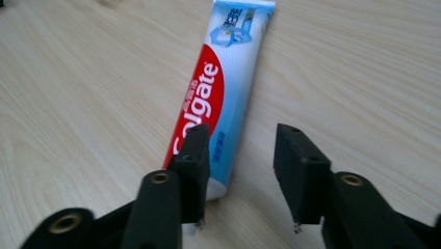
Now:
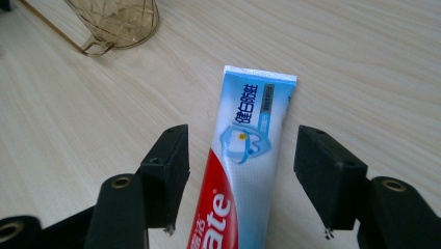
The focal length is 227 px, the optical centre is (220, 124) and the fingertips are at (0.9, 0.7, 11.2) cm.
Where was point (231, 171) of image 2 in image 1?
[219, 52]
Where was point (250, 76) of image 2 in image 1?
[236, 3]
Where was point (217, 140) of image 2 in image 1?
[208, 36]
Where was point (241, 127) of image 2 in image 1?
[227, 28]
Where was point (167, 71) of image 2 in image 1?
[165, 8]
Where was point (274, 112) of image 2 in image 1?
[254, 21]
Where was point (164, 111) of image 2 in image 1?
[163, 35]
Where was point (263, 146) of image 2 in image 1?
[245, 38]
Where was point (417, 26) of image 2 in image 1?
out of view
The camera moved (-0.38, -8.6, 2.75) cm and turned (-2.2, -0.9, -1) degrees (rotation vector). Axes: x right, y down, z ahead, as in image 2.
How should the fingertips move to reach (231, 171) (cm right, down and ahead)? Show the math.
Same point in image 1: (219, 52)
Lens distortion: small
With the camera's turn undone = (219, 52) rotated by (2.2, 0.9, 1) degrees = (224, 42)
Disparity in y = 42 − 171 = -129 px
Pixels from centre = 42 − 124 = -82 px
Depth = (focal length × move down − pixels from centre × move ahead) / disparity = (227 × (-8.6) − (-82) × 2.75) / (-129) = (-1952.2 − (-225.5)) / (-129) = -1726.7 / (-129) = 13.4 cm
Right of the camera = (x − centre x) × depth / focal length = (231 − 220) × 13.4 / 227 = 0.6 cm
Down from the camera = (y − centre y) × depth / focal length = (171 − 124) × 13.4 / 227 = 2.8 cm
From the fingertips = (right, down, depth) − fingertips = (0.6, 2.8, 13.4) − (0.9, 0.7, 11.2) = (-0.3, 2.1, 2.2) cm
Between the fingers? no
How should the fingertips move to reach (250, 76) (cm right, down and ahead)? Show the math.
Same point in image 1: (236, 3)
Lens distortion: small
With the camera's turn undone = (236, 3) rotated by (2.2, 0.9, 1) degrees = (242, -8)
Disparity in y = -8 − 76 = -84 px
Pixels from centre = -8 − 124 = -132 px
Depth = (focal length × move down − pixels from centre × move ahead) / disparity = (227 × (-8.6) − (-132) × 2.75) / (-84) = (-1952.2 − (-363)) / (-84) = -1589.2 / (-84) = 18.9 cm
Right of the camera = (x − centre x) × depth / focal length = (250 − 220) × 18.9 / 227 = 2.5 cm
Down from the camera = (y − centre y) × depth / focal length = (76 − 124) × 18.9 / 227 = -4.0 cm
From the fingertips = (right, down, depth) − fingertips = (2.5, -4.0, 18.9) − (0.9, 0.7, 11.2) = (1.6, -4.7, 7.7) cm
Between the fingers? no
